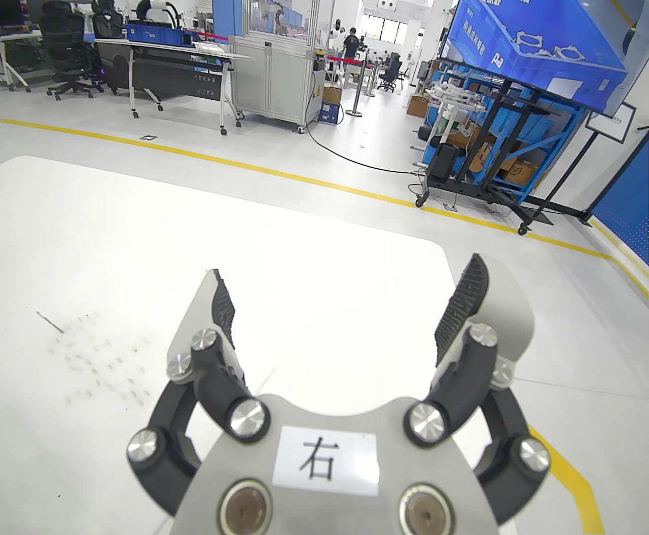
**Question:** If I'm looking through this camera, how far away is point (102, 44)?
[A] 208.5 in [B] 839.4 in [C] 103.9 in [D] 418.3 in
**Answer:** C

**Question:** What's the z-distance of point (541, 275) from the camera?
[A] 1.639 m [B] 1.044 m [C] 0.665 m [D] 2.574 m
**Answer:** A

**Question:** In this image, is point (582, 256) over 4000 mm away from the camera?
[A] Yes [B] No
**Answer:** B

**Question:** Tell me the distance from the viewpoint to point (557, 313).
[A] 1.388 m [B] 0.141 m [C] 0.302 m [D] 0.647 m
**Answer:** A

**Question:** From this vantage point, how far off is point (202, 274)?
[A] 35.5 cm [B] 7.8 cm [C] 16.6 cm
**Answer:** A

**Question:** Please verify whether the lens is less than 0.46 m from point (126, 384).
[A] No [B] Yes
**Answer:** B

